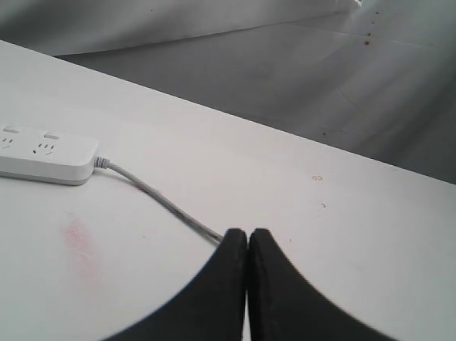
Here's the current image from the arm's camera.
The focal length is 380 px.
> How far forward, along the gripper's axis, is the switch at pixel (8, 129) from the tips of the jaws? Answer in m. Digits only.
0.327
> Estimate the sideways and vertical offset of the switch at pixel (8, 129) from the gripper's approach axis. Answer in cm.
left 26.4 / down 3.7
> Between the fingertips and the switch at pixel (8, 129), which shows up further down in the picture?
the fingertips
